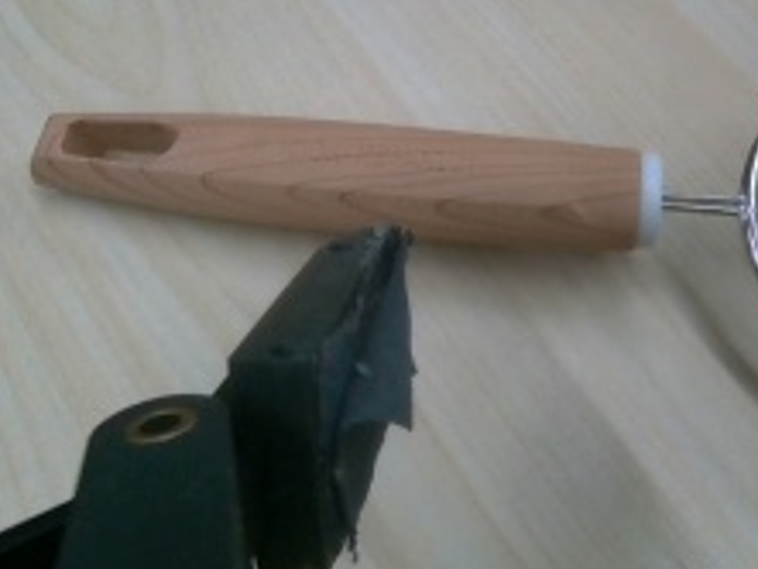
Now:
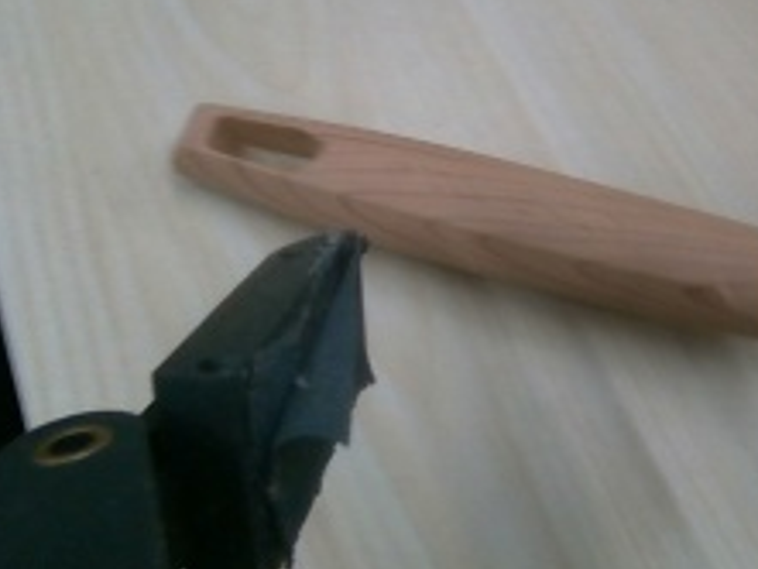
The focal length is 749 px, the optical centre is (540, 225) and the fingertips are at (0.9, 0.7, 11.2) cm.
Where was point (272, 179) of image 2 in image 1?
[131, 173]
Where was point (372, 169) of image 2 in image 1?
[228, 148]
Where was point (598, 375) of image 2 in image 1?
[480, 310]
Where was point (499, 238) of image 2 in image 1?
[357, 192]
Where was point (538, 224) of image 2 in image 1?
[392, 172]
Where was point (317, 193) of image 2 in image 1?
[177, 179]
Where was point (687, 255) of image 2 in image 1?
[539, 180]
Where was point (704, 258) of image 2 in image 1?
[556, 180]
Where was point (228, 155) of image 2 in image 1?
[85, 158]
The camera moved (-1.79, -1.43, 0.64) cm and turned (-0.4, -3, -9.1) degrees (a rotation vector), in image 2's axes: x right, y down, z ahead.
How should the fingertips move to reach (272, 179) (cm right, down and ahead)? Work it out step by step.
Match in image 1: (131, 173)
Lens distortion: small
With the camera's turn undone = (131, 173) rotated by (0.4, 3, 9.1) degrees = (193, 110)
Disparity in x = 193 - 272 = -79 px
Pixels from centre = 193 - 540 = -347 px
Depth = (focal length * move right - pixels from centre * move ahead) / disparity = (749 * (-1.79) - (-347) * 0.64) / (-79) = (-1340.71 - (-222.08)) / (-79) = -1118.63 / (-79) = 14.2 cm
Right of the camera = (x - centre x) * depth / focal length = (272 - 540) * 14.2 / 749 = -5.1 cm
Down from the camera = (y - centre y) * depth / focal length = (179 - 225) * 14.2 / 749 = -0.9 cm
From the fingertips = (right, down, depth) - fingertips = (-5.1, -0.9, 14.2) - (0.9, 0.7, 11.2) = (-6.0, -1.6, 3.0) cm
Would the fingertips close on that exact spot? no
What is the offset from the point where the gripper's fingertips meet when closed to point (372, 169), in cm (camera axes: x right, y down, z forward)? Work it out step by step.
Match in image 1: (228, 148)
Lens distortion: small
With the camera's turn undone = (228, 148) rotated by (0.4, 3, 9.1) degrees = (289, 100)
Disparity in x = 289 - 372 = -83 px
Pixels from centre = 289 - 540 = -251 px
Depth = (focal length * move right - pixels from centre * move ahead) / disparity = (749 * (-1.79) - (-251) * 0.64) / (-83) = (-1340.71 - (-160.64)) / (-83) = -1180.07 / (-83) = 14.2 cm
Right of the camera = (x - centre x) * depth / focal length = (372 - 540) * 14.2 / 749 = -3.2 cm
Down from the camera = (y - centre y) * depth / focal length = (169 - 225) * 14.2 / 749 = -1.1 cm
From the fingertips = (right, down, depth) - fingertips = (-3.2, -1.1, 14.2) - (0.9, 0.7, 11.2) = (-4.1, -1.8, 3.0) cm
Would the fingertips close on that exact spot? no
